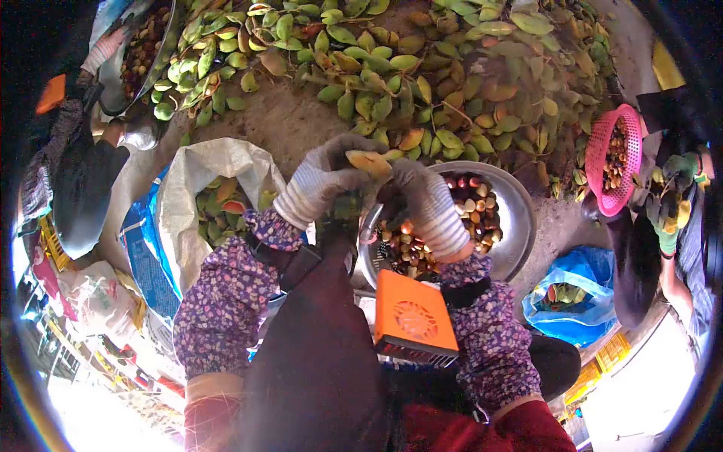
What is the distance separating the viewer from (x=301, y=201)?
9.90 inches

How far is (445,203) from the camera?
249mm

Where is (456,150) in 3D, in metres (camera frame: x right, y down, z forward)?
(0.165, -0.162, 0.390)

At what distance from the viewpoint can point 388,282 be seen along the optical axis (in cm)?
25.7

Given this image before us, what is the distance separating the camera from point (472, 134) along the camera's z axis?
0.38 metres

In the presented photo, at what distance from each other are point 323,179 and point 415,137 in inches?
8.90

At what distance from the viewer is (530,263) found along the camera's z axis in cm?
58.1

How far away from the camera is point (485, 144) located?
1.277 ft

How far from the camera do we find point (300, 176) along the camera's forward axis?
25.2 centimetres

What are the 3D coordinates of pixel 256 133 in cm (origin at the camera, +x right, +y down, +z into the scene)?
(-22.3, -20.8, 39.3)

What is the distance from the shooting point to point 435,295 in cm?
26.9

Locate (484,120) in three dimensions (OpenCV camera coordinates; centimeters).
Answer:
(22.2, -22.1, 35.9)

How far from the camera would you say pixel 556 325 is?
54.0 cm

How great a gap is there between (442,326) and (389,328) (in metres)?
0.07
